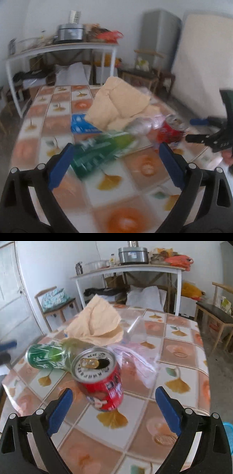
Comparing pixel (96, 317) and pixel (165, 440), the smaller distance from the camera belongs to pixel (165, 440).
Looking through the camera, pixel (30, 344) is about 145 centimetres away.
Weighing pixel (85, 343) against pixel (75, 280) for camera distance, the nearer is pixel (85, 343).
